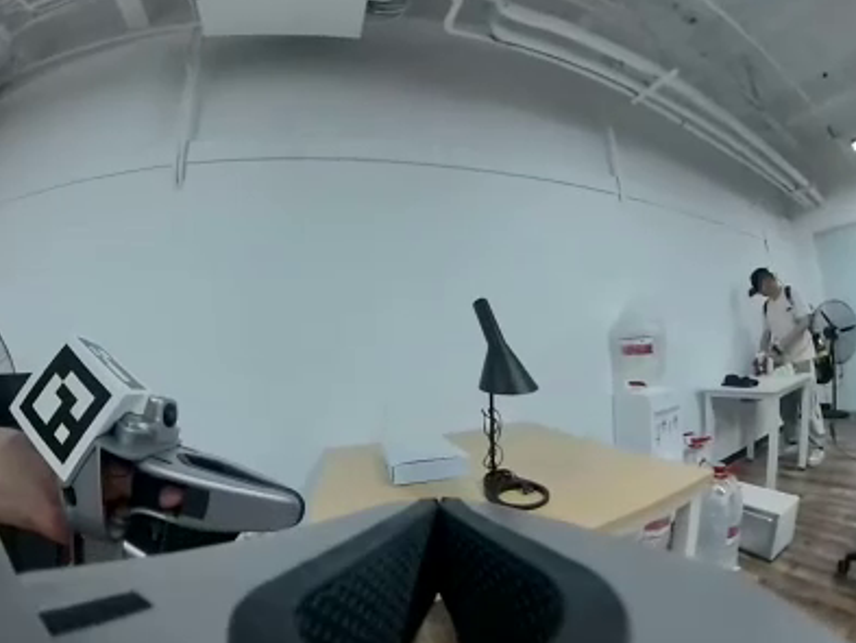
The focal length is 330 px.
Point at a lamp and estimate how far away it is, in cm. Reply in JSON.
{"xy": [504, 373], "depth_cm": 74.9}
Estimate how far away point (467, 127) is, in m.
1.714
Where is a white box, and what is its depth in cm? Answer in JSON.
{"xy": [412, 458], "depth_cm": 94.9}
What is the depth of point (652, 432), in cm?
158.4
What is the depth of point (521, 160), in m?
1.802
